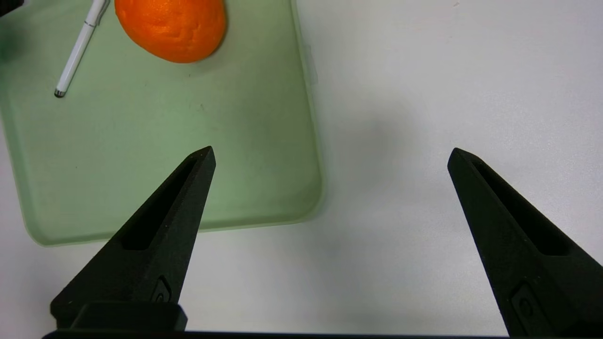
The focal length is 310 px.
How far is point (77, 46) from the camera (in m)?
0.317
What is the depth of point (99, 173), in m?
0.336
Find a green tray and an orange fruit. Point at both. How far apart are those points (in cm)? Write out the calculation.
Green tray: at (99, 141), depth: about 33.1 cm
Orange fruit: at (176, 27), depth: about 21.8 cm
Difference in the image plane: about 15.0 cm
Depth difference = 33.1 - 21.8 = 11.3 cm
Total distance = sqrt(difference in the image plane^2 + depth difference^2) = sqrt(15.0^2 + 11.3^2) = 18.8 cm
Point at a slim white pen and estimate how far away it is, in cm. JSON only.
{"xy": [85, 32], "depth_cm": 31.2}
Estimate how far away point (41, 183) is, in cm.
36.8
